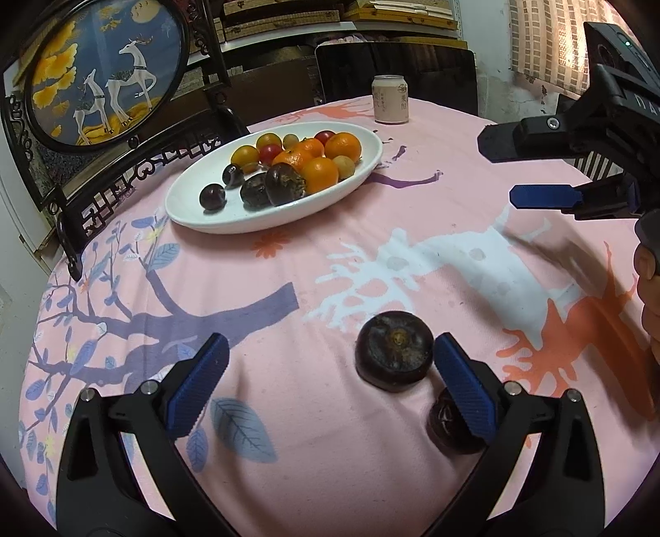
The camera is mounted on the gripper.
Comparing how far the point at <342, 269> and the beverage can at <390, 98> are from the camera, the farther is the beverage can at <390, 98>.
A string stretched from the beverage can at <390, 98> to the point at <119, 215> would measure 49.9 centimeters.
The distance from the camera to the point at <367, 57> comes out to 84.3 centimeters.
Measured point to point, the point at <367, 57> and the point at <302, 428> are 124.5 centimeters apart.
